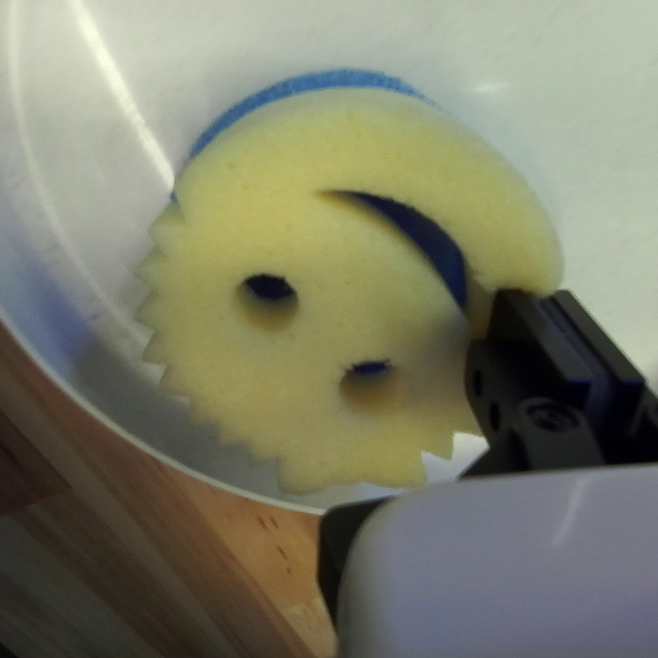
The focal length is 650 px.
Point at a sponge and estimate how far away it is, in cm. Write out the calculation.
Pixel: (318, 301)
Edge pixels: (221, 437), (468, 130)
Apparent size = sqrt((468 - 221)^2 + (437 - 130)^2) = 394 px
Actual size ≈ 9.9 cm
Depth = focal length * actual size / apparent size = 650 * 9.9 / 394 = 16.3 cm
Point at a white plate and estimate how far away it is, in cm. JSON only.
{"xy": [601, 137], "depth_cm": 17.2}
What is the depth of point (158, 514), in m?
0.25
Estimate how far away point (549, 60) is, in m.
0.16
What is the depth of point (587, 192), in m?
0.18
